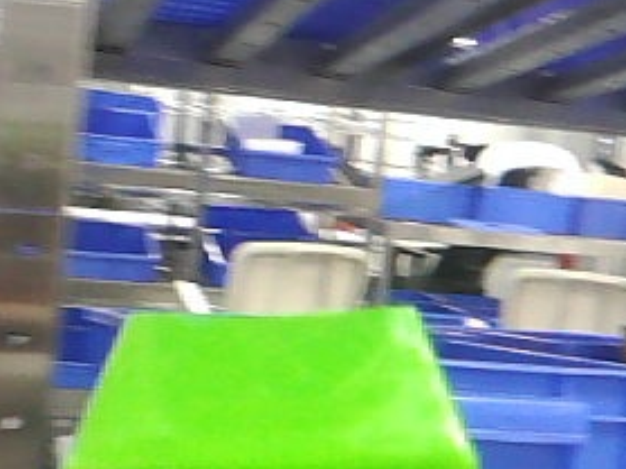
From the lens, the bright green plastic block @ <265, 461> is about 8.2 centimetres away.
From the lens, the surface at <416, 30> is about 113.5 centimetres away.
From the lens, the surface at <1, 371> is about 60.2 centimetres away.
From the lens, the surface at <268, 420> is about 8.8 centimetres away.
From the lens, the surface at <483, 3> is about 101.7 centimetres away.
From the lens, the surface at <272, 418> is about 8.9 centimetres away.
The surface at <550, 411> sits 64.9 centimetres from the camera.
